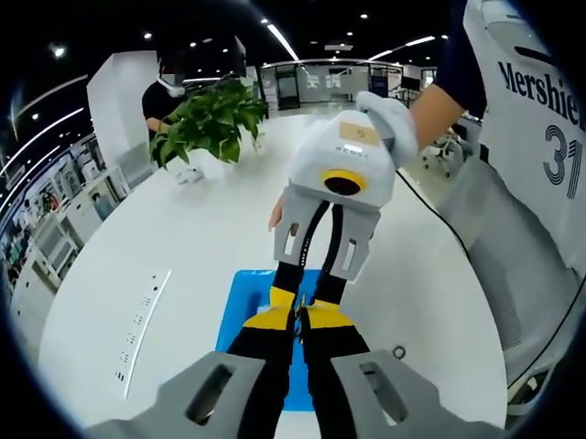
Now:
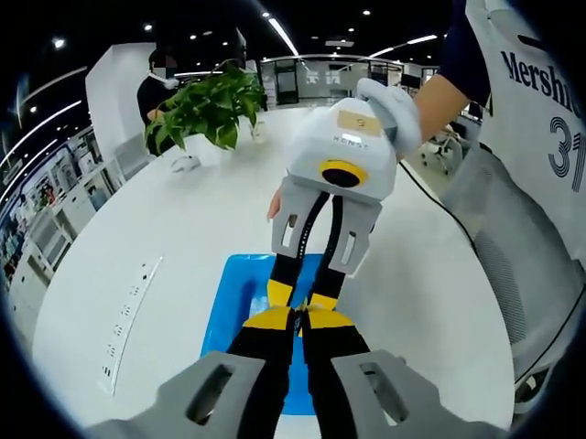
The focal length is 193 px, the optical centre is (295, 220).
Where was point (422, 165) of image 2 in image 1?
[423, 168]
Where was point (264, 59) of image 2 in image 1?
[264, 65]
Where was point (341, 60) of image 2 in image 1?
[341, 64]
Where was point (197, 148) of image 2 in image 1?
[200, 161]
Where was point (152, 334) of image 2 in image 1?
[165, 342]
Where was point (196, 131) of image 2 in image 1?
[199, 146]
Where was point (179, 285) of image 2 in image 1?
[189, 297]
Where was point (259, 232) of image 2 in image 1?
[262, 245]
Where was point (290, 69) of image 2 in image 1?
[291, 74]
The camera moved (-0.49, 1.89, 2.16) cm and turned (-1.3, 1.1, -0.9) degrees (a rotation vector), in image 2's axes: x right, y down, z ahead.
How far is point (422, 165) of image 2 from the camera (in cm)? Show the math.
Match in image 1: (423, 168)
Lens distortion: too large to triangulate
Depth by eye: about 209.4 cm
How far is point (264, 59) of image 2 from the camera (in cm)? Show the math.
Match in image 1: (264, 65)
Lens distortion: too large to triangulate
Depth by eye: about 451.9 cm
